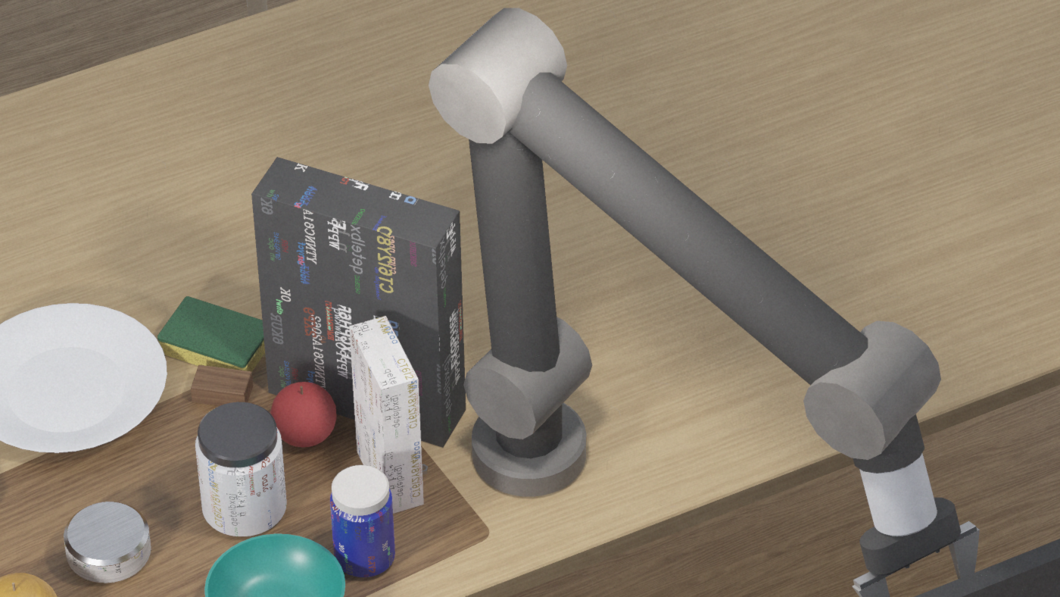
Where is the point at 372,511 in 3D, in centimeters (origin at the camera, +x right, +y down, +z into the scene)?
(-15.5, 20.9, 367.6)

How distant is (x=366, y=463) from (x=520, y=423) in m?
0.189

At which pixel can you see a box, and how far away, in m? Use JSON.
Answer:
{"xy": [387, 410], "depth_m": 3.694}

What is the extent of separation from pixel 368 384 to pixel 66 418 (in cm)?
36.9

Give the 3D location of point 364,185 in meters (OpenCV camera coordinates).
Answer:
(-0.164, -0.112, 3.723)

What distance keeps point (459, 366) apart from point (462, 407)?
0.067 m

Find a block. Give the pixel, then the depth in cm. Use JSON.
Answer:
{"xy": [221, 386], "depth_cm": 390.0}

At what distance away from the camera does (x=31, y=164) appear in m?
4.172

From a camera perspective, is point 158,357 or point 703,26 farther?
point 703,26

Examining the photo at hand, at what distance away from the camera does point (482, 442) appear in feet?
12.553

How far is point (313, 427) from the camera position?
3.830 m

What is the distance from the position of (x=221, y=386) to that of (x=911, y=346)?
31.58 inches

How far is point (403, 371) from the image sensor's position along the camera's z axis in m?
3.686

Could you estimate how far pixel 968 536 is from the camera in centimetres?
358.0

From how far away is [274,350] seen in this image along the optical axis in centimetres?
387.1

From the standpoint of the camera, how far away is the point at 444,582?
3.741 metres

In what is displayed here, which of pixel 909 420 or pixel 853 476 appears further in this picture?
pixel 853 476

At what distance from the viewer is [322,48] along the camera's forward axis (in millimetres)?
4303

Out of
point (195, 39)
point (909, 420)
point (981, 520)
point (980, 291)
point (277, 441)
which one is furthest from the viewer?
point (981, 520)
